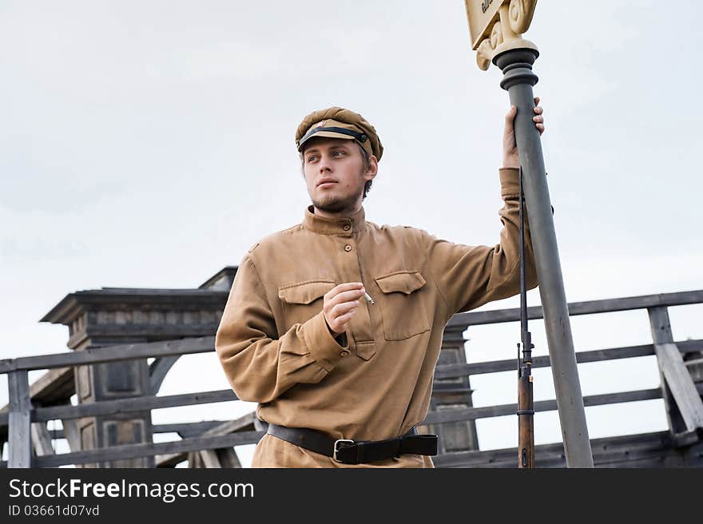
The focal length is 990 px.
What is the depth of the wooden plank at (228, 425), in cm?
680.7
